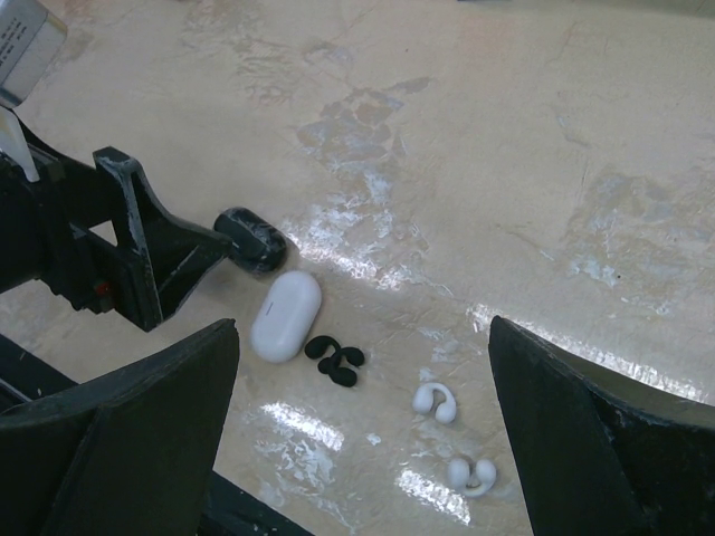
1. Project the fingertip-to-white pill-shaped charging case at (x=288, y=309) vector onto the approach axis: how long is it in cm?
9.3
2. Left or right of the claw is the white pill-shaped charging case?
left
